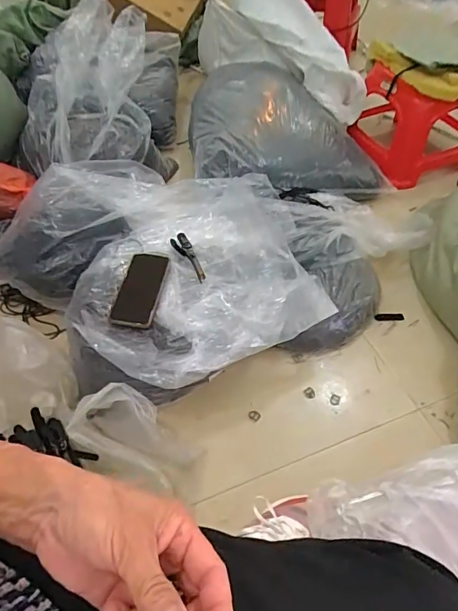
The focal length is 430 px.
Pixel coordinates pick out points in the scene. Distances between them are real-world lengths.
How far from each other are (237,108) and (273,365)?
72.2 centimetres

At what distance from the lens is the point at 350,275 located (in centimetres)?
94.3

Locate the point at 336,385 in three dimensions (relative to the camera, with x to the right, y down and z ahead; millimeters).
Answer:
(214, 158, 878)

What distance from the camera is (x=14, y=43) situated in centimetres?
109.5

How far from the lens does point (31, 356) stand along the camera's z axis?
0.746m

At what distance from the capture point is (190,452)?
2.473 ft

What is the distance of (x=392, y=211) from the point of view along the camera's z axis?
120.3cm

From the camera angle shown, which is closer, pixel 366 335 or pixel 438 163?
pixel 366 335

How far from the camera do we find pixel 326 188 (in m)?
1.142

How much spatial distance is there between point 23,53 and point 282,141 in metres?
0.748

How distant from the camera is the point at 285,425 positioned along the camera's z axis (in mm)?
833

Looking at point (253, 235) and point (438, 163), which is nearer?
point (253, 235)

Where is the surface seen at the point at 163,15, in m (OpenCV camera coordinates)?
(-0.299, -1.314, 1.906)

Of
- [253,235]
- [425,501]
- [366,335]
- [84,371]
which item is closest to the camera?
[425,501]

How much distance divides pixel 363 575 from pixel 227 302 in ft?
1.634

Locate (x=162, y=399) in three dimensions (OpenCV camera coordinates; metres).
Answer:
(-0.129, 0.180, 0.827)

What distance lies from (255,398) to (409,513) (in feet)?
1.197

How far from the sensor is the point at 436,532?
1.763 feet

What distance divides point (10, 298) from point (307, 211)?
72.1 centimetres

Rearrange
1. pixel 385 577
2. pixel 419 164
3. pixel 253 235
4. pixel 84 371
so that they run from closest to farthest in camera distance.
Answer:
1. pixel 385 577
2. pixel 84 371
3. pixel 253 235
4. pixel 419 164

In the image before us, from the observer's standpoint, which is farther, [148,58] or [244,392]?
[148,58]

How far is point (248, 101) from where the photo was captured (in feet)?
3.988

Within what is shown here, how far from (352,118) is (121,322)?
1.040 m
